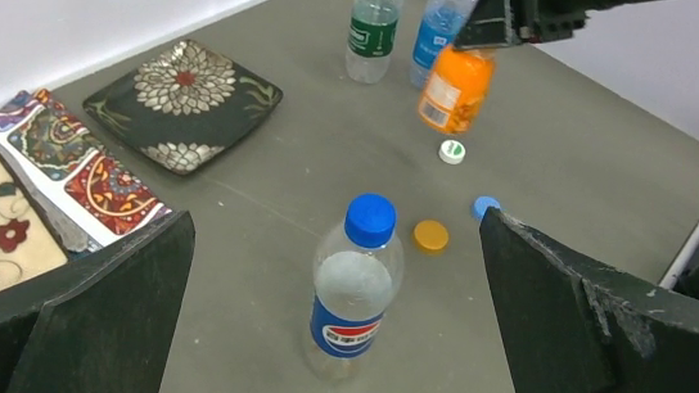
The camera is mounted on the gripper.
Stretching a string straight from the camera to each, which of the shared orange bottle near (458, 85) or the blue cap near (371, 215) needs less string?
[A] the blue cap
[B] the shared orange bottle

A

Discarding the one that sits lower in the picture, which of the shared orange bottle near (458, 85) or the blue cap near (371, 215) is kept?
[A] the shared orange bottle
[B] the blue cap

A

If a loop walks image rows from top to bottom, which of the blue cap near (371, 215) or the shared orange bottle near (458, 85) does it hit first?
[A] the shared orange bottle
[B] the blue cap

A

